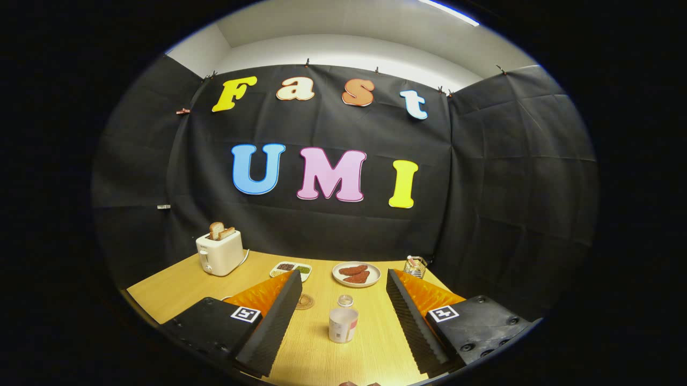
The nearer to the camera, of pixel (216, 174) and pixel (409, 267), is pixel (409, 267).
The nearer to the camera, of pixel (430, 309) and pixel (394, 220), is pixel (430, 309).
The distance between the lens and pixel (228, 116) is 31.5 inches.
Measured from the camera, pixel (373, 184) is 37.5 inches away.
The z-distance from the camera to pixel (470, 287) is 28.7 inches.
The real-world distance between pixel (409, 267) and pixel (228, 116) is approximately 54.3 inches.
The actual distance between pixel (216, 174) and pixel (430, 309) is close to 44.6 inches.
